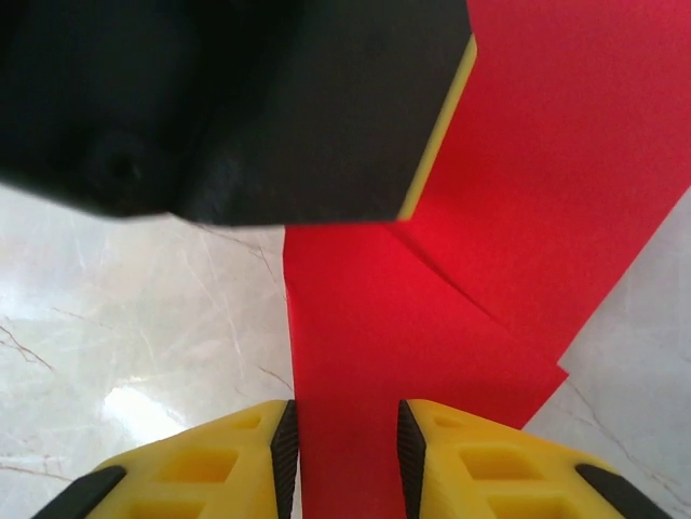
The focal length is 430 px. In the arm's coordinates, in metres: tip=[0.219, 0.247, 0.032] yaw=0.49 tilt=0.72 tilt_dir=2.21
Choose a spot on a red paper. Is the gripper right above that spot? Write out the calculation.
Red paper: at (382, 334)
Going straight down, the gripper lands at: (358, 411)
Offset right in the picture ≈ 0.008 m
Offset up in the picture ≈ 0.021 m
Picture right, in the arm's axes = (cos(yaw), sin(yaw)) = (cos(0.49), sin(0.49)) = (0.882, 0.471)
Picture up, in the arm's axes = (-sin(yaw), cos(yaw)) = (-0.471, 0.882)
Move = offset right * picture right + offset up * picture up = 0.008 * (0.882, 0.471) + 0.021 * (-0.471, 0.882) = (-0.003, 0.022) m
Goal = tip + move = (0.219, 0.247) + (-0.003, 0.022) = (0.216, 0.269) m
Distance to move = sqrt((-0.003)^2 + 0.022^2) = 0.022 m
Lined up (within 0.02 m)? 0.022 >= 0.02, so no
